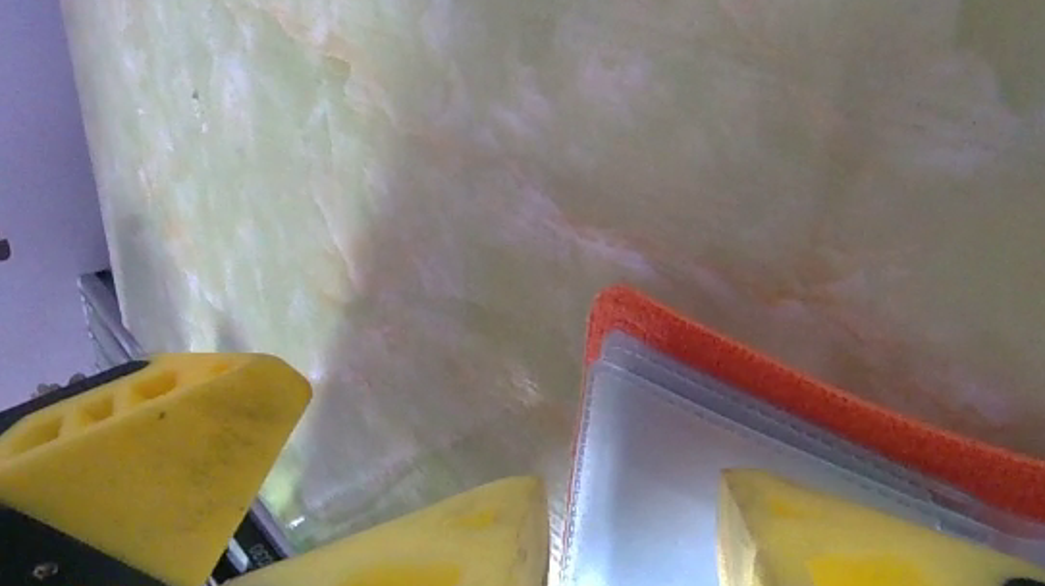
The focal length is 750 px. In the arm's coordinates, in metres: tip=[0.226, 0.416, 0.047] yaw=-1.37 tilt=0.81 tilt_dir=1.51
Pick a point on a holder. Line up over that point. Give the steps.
Holder: pixel (922, 436)
Going straight down, the gripper lands at: (738, 441)
Offset right in the image ≈ 0.023 m
Offset up in the image ≈ 0.008 m
Image right, in the arm's axes = (cos(yaw), sin(yaw)) = (cos(-1.37), sin(-1.37)) = (0.199, -0.980)
Image up, in the arm's axes = (-sin(yaw), cos(yaw)) = (0.980, 0.199)
Move = offset right × image right + offset up × image up = 0.023 × (0.199, -0.980) + 0.008 × (0.980, 0.199) = (0.012, -0.021) m
Goal = tip + move = (0.226, 0.416) + (0.012, -0.021) = (0.238, 0.395) m
Length of the move = √(0.012² + (-0.021)²) = 0.024 m
Lined up before the move (within 0.02 m)? 0.024 ≥ 0.02, so no
